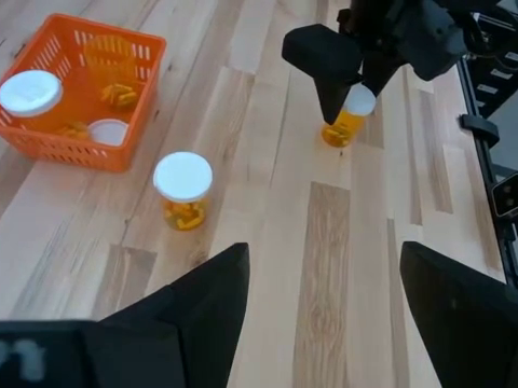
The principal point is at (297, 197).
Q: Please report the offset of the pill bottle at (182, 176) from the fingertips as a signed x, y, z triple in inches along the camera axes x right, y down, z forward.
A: (-4.0, -1.4, 6.6)
